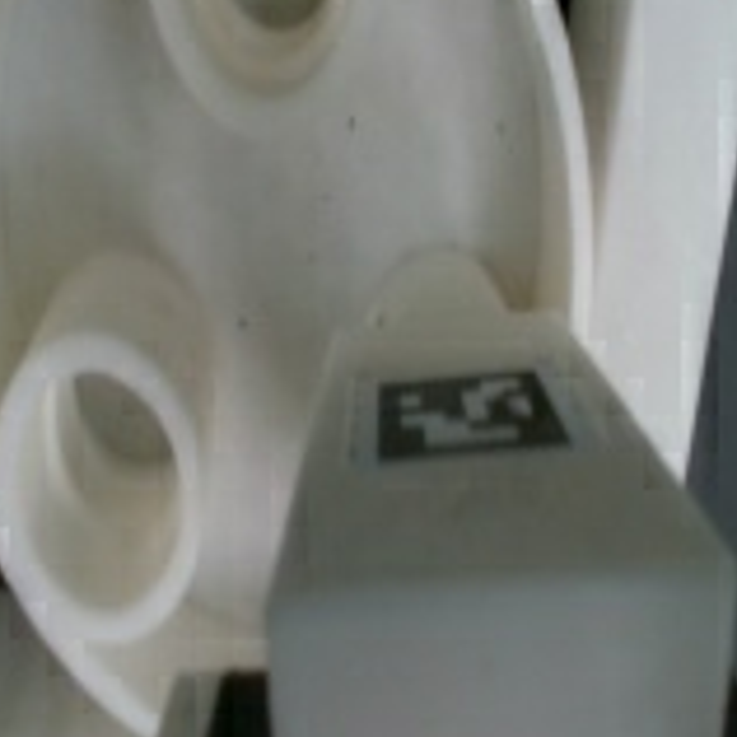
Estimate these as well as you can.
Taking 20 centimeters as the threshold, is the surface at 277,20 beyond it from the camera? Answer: No
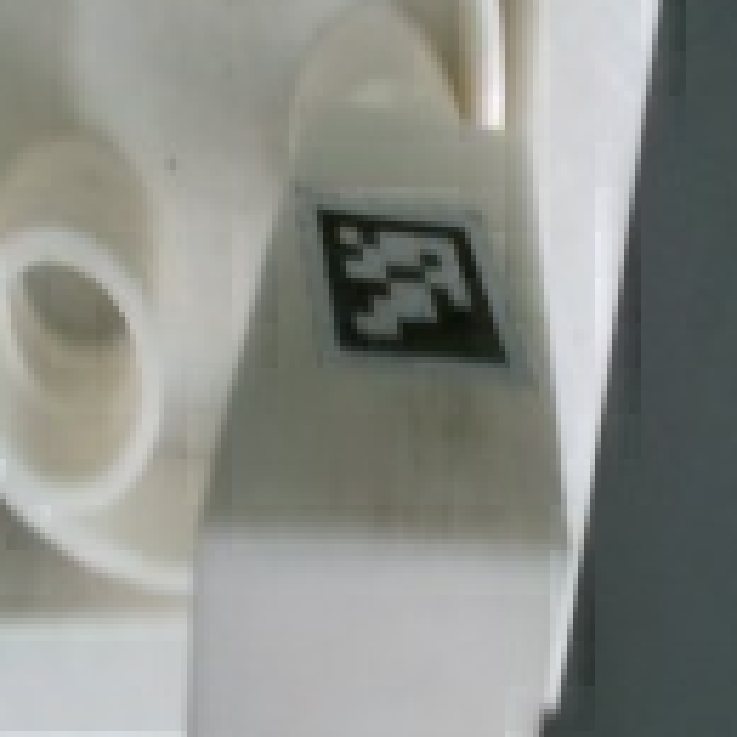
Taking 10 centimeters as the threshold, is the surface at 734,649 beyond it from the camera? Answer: Yes
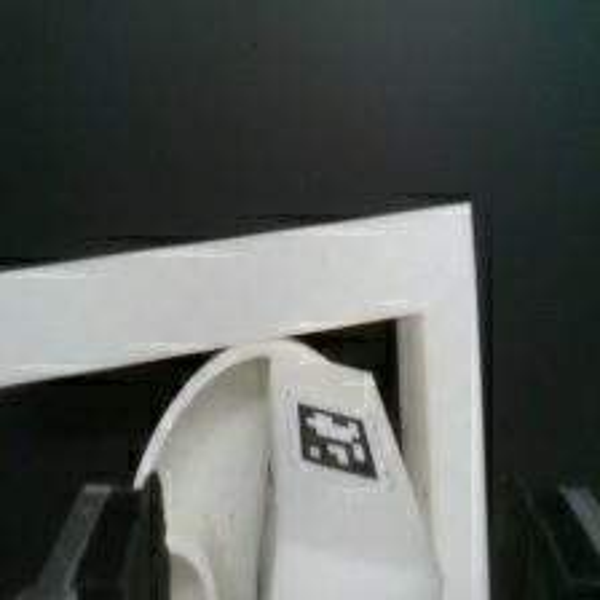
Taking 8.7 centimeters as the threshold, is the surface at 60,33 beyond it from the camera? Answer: Yes
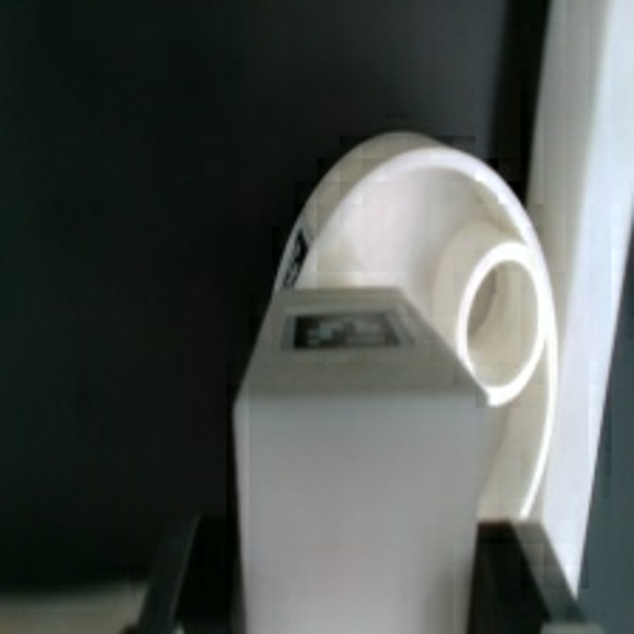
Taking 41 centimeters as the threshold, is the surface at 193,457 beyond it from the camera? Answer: No
